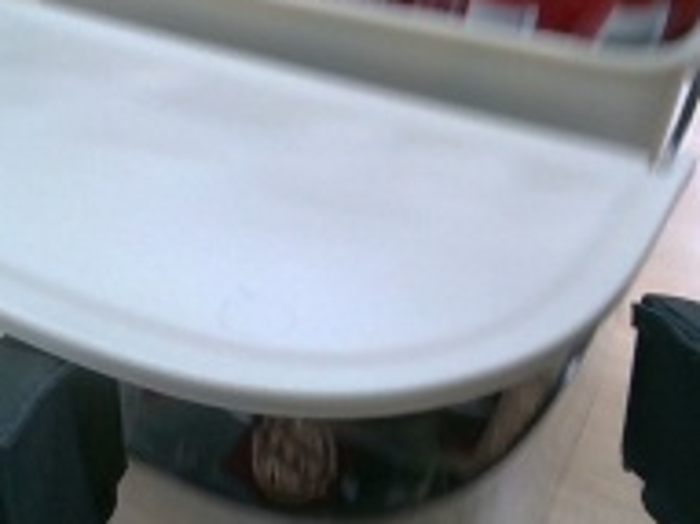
Who's farther from the camera here, point (357, 45) or point (82, 386)? -> point (357, 45)
Estimate the camera's range to point (412, 78). Report lengths in centimetres. -> 14.5 cm
Is distance camera to point (496, 89) smaller than 5.9 cm? Yes or no? -> no
Point (284, 434) is how far from point (357, 45) in centimetres? -> 7.1 cm
Depth estimate for point (284, 434), please. Report lengths in centimetres. -> 12.8 cm
